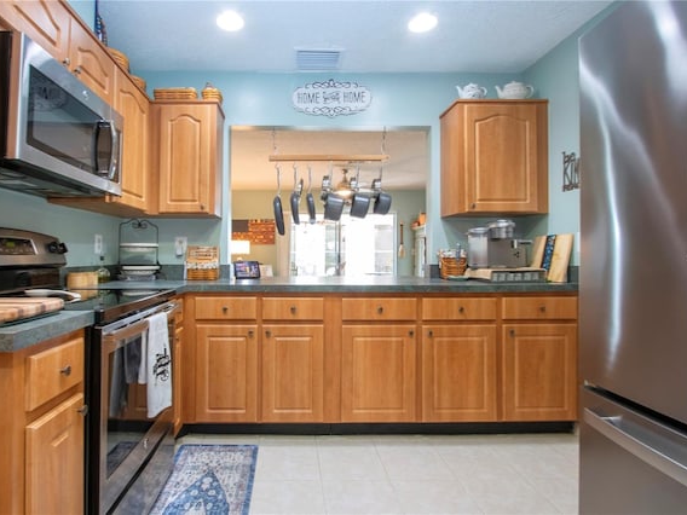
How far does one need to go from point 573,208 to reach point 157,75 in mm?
2971

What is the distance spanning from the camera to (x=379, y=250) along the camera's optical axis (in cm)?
762

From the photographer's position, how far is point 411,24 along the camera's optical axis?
2312 millimetres

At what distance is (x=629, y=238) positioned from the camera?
0.89 metres

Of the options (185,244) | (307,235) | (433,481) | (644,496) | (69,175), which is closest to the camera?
(644,496)

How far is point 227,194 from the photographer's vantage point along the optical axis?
289cm

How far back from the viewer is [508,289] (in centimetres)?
229

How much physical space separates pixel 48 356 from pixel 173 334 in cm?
97

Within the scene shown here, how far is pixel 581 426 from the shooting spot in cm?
110

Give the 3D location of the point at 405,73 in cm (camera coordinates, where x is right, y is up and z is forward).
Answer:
(46, 137, 292)

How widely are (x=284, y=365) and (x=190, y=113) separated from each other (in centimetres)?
173

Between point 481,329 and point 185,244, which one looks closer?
point 481,329

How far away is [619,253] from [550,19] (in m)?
2.04

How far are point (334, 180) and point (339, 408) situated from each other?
15.9 ft

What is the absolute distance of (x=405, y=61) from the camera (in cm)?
274

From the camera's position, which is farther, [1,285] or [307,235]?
[307,235]

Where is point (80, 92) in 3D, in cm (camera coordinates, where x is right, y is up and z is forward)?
(-104, 66, 156)

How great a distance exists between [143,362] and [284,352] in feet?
2.89

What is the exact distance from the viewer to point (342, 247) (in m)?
7.58

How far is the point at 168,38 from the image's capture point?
2.43 metres

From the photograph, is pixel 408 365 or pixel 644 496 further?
pixel 408 365

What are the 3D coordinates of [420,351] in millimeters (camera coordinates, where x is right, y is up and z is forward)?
(448, -547, 2300)

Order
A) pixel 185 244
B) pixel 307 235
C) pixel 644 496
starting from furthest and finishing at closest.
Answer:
pixel 307 235
pixel 185 244
pixel 644 496
